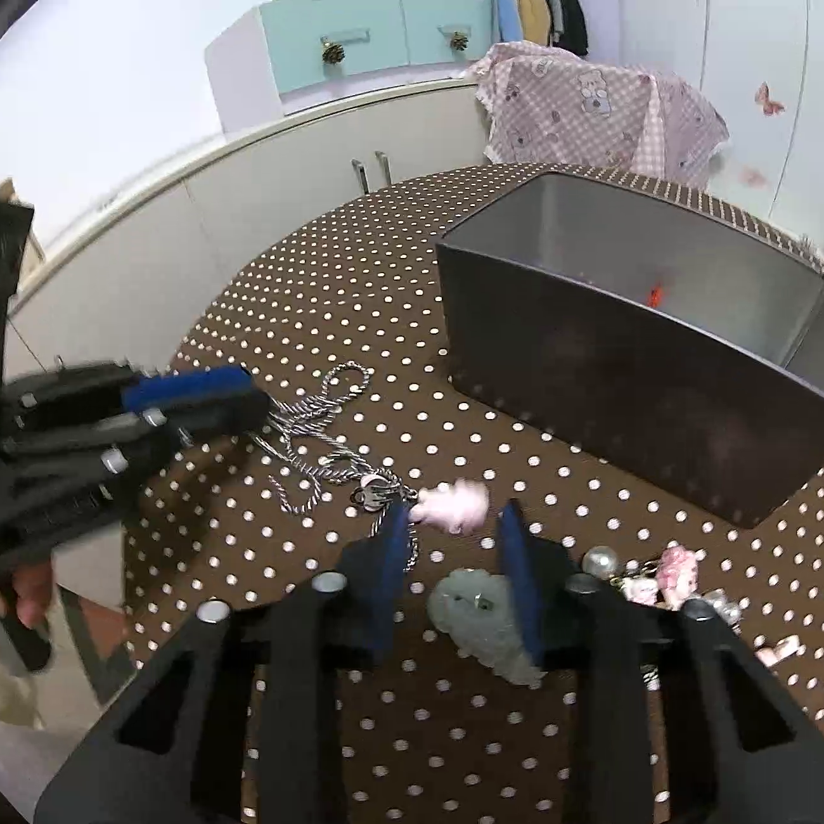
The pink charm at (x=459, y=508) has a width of 2.4 centimetres.
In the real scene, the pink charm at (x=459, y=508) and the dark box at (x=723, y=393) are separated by 8.9 centimetres, point to point.
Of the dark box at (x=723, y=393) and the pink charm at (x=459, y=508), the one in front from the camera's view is the dark box.
